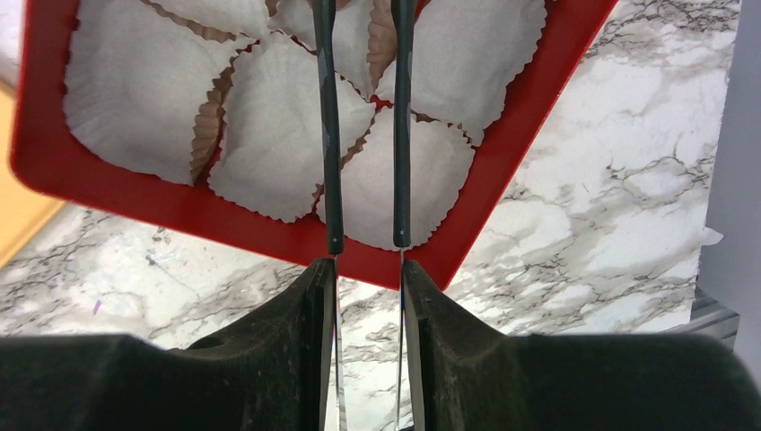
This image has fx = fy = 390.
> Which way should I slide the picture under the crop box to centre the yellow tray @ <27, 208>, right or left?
right
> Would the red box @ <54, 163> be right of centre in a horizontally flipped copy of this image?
yes
